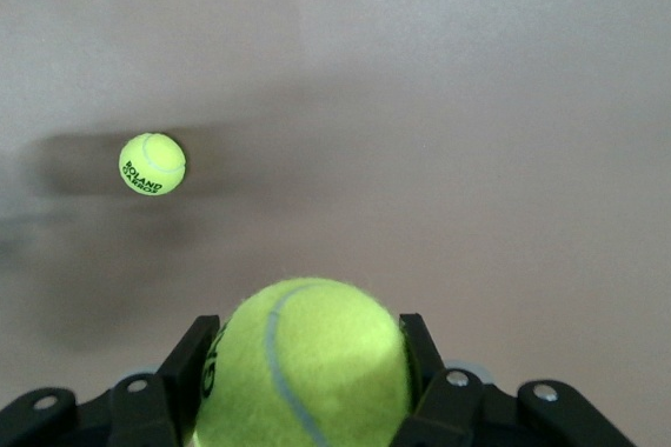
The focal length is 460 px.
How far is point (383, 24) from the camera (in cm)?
47.8
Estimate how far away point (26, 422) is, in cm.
9.6
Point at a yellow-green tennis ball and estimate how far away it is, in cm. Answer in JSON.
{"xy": [306, 367], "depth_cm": 10.9}
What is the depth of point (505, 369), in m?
0.585
